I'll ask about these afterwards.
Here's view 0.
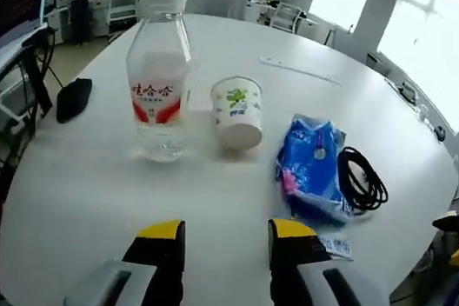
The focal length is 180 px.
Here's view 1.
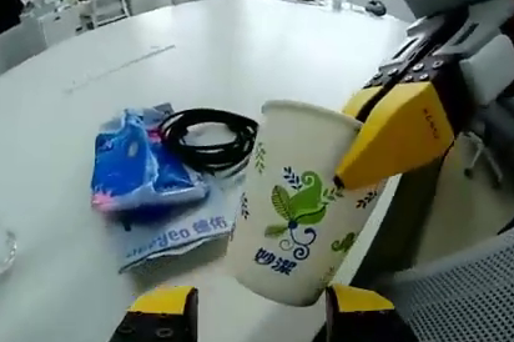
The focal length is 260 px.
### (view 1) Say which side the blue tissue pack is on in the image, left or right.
left

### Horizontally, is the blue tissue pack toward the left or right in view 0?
right

